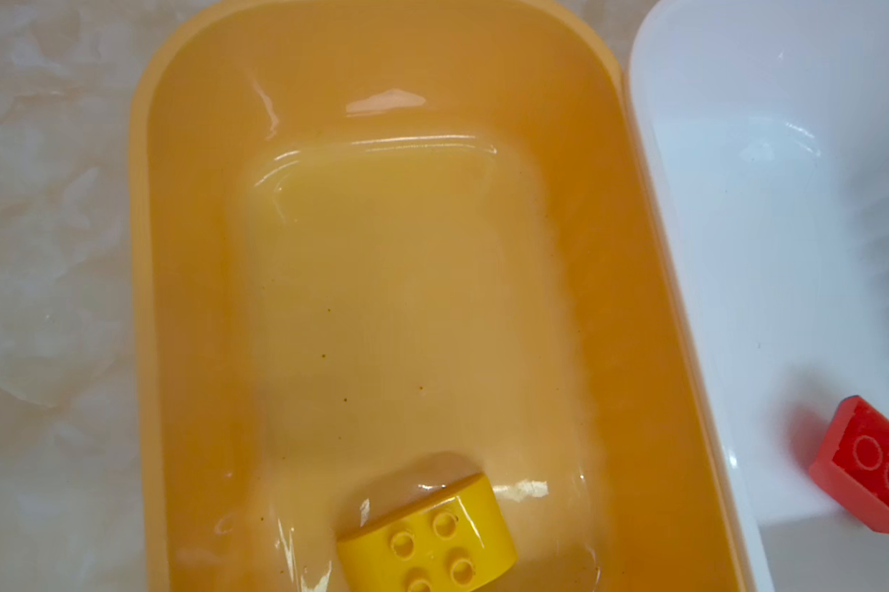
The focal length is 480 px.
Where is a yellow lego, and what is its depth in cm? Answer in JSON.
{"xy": [419, 557], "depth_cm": 17.2}
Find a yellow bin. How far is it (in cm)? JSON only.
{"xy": [409, 319], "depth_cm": 20.7}
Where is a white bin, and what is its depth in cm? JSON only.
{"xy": [877, 268], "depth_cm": 23.3}
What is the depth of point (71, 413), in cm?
18.9
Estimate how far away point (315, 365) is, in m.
0.200
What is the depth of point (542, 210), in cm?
21.9
